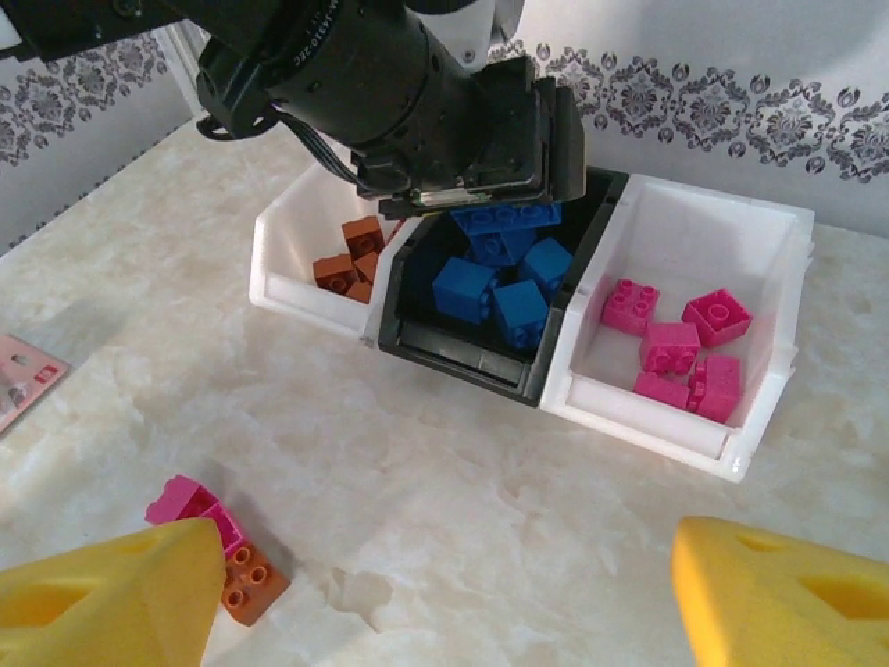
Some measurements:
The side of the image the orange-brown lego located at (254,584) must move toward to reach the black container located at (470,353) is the right.
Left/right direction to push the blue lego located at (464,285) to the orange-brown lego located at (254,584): left.
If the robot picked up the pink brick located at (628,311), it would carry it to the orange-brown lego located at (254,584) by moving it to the left in the frame.
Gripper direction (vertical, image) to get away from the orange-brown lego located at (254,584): up.
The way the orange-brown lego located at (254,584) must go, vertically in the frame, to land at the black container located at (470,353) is up.
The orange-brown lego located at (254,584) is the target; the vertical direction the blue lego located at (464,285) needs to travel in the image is down.
